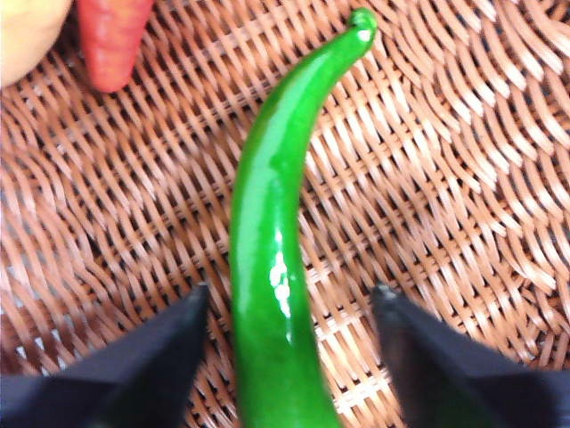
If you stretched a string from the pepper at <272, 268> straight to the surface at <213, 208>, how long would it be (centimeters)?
4.5 centimeters

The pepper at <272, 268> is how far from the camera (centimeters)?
12.5 centimeters

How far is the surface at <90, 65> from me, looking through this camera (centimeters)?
14.4 centimeters

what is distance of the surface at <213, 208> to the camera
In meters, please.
0.158 meters

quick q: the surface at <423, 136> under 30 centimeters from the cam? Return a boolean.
True

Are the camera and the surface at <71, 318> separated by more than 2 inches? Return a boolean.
True

